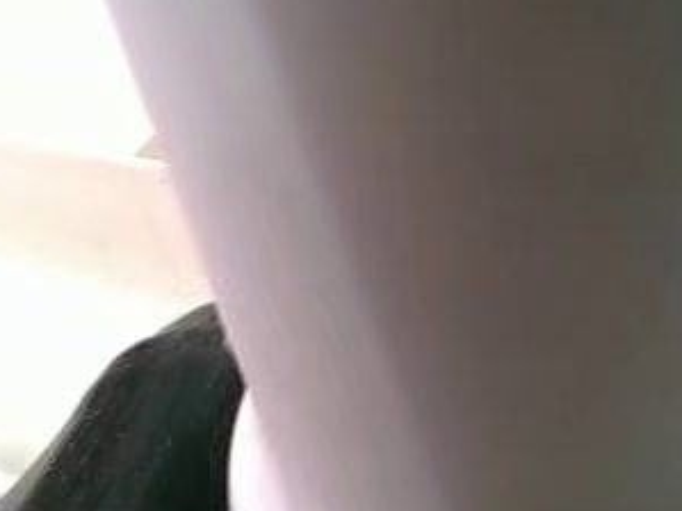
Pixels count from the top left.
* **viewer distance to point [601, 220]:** 1.9 inches
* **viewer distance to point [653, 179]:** 1.8 inches
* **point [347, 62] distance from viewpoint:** 1.9 inches
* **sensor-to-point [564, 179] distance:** 1.8 inches
